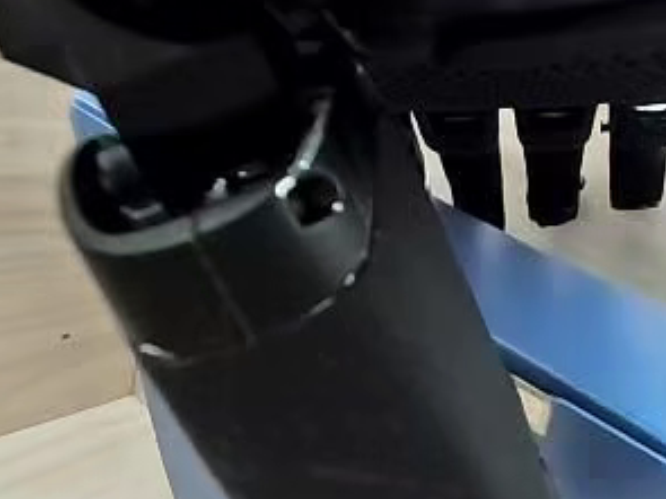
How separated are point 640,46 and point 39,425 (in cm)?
36.6

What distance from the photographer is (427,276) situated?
66 millimetres

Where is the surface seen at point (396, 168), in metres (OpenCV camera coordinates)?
(0.006, -0.008, 0.066)

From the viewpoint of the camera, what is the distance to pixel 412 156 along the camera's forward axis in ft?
0.232

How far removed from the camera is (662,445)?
0.304 feet

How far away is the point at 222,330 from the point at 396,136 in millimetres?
24

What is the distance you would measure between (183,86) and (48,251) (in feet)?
0.937

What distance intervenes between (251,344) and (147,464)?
0.319 m

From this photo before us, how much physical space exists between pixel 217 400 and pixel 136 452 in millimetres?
320

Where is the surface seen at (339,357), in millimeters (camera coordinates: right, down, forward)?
(1, 10, 61)

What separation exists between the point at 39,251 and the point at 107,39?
0.930ft

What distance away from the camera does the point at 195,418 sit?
0.065m

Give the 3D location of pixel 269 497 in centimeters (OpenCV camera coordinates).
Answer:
(-0.6, 2.4, 6.8)

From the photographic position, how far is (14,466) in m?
0.347

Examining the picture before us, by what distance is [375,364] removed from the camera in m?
0.062

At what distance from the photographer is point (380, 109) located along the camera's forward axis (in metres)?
0.066

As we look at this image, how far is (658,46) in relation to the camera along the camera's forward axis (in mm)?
63

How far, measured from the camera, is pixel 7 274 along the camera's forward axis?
12.64 inches
